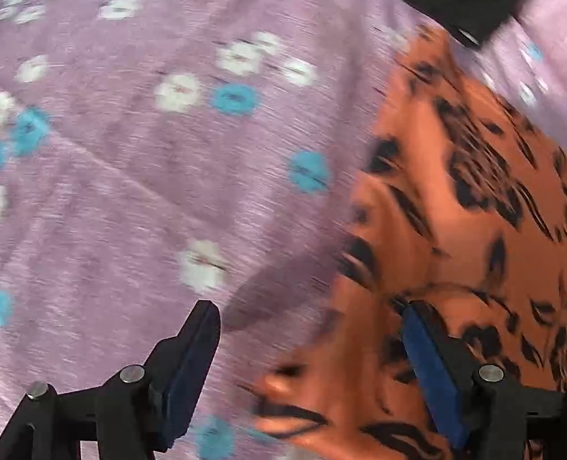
how far away is pixel [156, 18] from the camera in this shot
Answer: 17.9 cm.
Find the purple flowered bedsheet and give the pixel.
Answer: [114, 169]
Along the viewing direction, how far away is pixel [470, 9]?
Answer: 25.3 cm.
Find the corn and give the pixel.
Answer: Not in the image.
